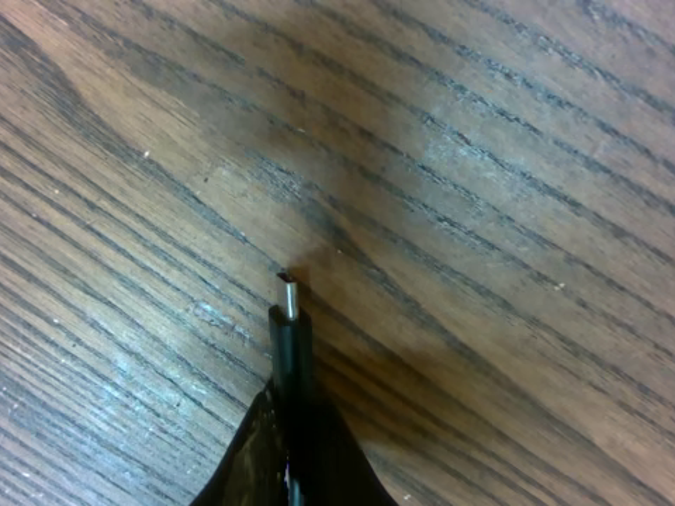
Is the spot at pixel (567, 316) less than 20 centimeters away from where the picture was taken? Yes
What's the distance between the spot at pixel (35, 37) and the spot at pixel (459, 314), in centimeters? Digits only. 10.3
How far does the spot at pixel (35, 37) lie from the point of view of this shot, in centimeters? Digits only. 8.8
